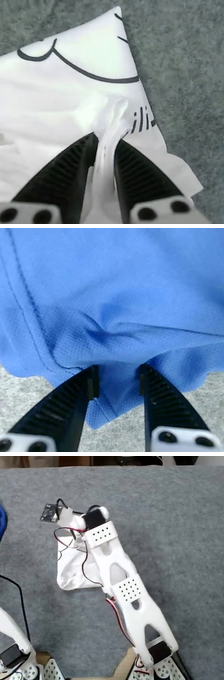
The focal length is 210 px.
Question: From this vantage point, how far off is the point at <122, 71>, in millimetres?
Answer: 142

Question: So how far away from us is the white shirt at <52, 103> in this picture, in millimetres?
Answer: 141

Question: Distance of the point at <129, 154> from the lens, in millimetres?
Answer: 112

Question: From where this photo was taken, how far away is the point at <217, 123>, in millimetres?
Answer: 176

Question: Assess if the point at <129, 53> is at a larger distance from the camera than the point at <158, 171>.
Answer: yes

Question: depth of the point at <178, 65>
[millimetres]
Answer: 159

